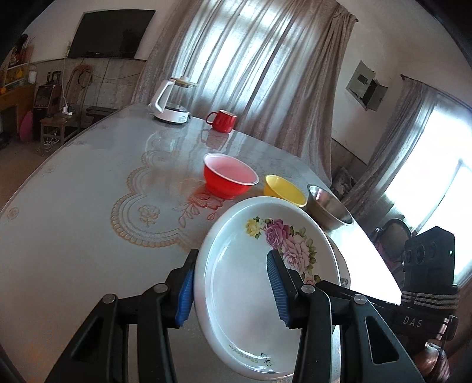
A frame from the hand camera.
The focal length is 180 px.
[request] Moving the red plastic bowl at x=218, y=177 toward the yellow bowl at x=294, y=193: is that a move to the left or to the right in this view?
[reply] right
[request] To put the yellow bowl at x=294, y=193 where the red mug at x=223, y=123 is, should it go right or left in the photo?
[reply] left
[request] Considering only the image's vertical axis, to reach the white flower-patterned plate at x=241, y=325, which way does the red mug need to move?
[reply] down
[request] Down or up in the picture: which way must the yellow bowl at x=294, y=193 go to end up at the white flower-patterned plate at x=241, y=325?
[reply] down
[request] Is the red mug a place that the red plastic bowl at x=218, y=177 reaches by moving closer to the camera or farther from the camera?
[reply] farther
[request] From where the camera sits, is the white flower-patterned plate at x=241, y=325 closer or farther than the red plastic bowl at x=218, y=177?
[reply] closer
